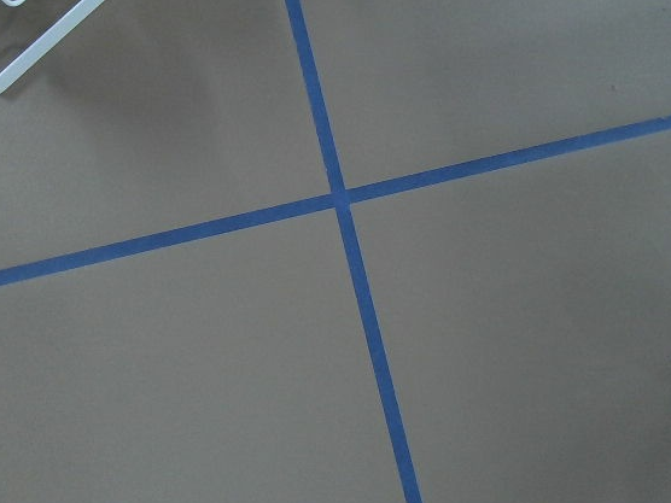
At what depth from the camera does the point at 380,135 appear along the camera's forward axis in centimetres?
38.2

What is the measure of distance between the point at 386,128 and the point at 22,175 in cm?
24.4

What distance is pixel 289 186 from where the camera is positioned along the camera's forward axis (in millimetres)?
379

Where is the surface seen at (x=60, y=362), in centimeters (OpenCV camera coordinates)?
(-17.6, 7.2, 36.7)

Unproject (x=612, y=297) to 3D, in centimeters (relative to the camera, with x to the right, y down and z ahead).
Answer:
(18.9, 3.1, 37.6)

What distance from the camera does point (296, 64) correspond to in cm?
38.5

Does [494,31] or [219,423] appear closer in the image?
[219,423]

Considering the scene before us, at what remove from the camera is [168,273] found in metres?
0.373

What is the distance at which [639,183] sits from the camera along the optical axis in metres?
0.382

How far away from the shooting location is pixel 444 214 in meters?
0.379

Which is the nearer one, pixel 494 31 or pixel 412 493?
pixel 412 493

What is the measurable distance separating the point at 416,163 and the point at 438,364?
0.448ft

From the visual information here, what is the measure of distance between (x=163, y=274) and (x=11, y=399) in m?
0.124

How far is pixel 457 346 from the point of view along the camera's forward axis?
0.372 metres

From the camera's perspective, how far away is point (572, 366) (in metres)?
0.372

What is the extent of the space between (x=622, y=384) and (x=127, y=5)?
422 mm

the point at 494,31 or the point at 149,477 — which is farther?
the point at 494,31

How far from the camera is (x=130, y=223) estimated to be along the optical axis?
37.5cm

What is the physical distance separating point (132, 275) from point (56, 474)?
0.134m

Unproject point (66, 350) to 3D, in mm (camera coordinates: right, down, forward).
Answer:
(-173, 64, 368)

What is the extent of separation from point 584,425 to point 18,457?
14.49 inches
